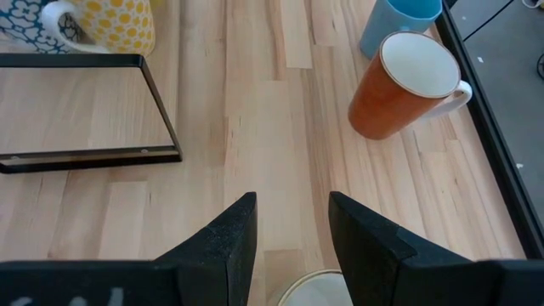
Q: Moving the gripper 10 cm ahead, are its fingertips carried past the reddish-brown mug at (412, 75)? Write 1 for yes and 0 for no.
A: 0
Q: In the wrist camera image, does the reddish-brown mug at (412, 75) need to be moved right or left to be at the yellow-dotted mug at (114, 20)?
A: left
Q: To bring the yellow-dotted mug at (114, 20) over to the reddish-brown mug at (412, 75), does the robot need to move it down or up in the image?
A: down
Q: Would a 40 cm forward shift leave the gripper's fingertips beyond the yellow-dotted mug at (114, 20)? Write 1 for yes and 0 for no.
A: 1
